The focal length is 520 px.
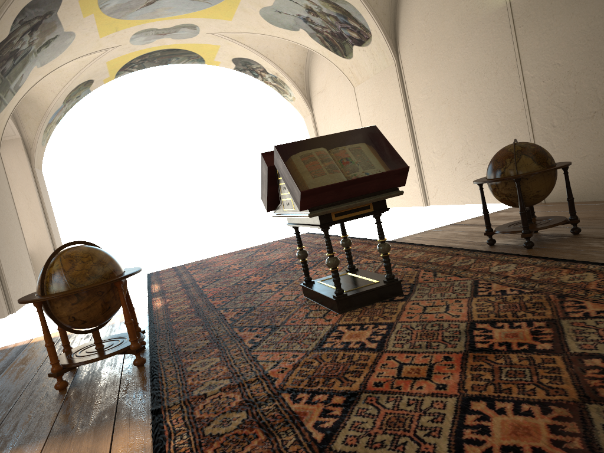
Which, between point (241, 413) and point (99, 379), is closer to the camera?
point (241, 413)

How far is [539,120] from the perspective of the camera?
33.6 ft

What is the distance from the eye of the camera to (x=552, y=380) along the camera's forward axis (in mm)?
3176

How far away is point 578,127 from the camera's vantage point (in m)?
9.40

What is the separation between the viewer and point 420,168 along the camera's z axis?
15084 mm

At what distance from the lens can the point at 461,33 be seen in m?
11.9

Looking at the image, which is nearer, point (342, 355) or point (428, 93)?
point (342, 355)

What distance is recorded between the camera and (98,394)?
4.93 m

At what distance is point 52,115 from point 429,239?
1598 cm

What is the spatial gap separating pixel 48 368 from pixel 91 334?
4.63 feet

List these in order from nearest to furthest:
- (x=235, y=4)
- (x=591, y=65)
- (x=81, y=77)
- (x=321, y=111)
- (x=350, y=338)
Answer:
(x=350, y=338), (x=591, y=65), (x=235, y=4), (x=81, y=77), (x=321, y=111)

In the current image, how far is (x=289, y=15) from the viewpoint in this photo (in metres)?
16.2

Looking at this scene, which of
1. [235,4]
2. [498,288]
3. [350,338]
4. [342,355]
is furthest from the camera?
[235,4]

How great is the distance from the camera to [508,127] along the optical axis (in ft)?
36.9

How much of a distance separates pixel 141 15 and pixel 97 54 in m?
2.81

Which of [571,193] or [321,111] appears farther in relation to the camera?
[321,111]

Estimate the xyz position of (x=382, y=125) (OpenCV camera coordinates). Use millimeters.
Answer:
(2536, -3497, 16474)

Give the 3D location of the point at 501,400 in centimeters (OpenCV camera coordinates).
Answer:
(118, 96, 308)

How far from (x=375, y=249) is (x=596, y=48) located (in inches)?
195

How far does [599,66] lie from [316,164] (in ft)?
20.1

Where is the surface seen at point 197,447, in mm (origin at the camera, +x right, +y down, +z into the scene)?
(-668, 1349, 3354)

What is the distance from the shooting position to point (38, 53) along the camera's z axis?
46.4 ft

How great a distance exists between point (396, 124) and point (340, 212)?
10683mm
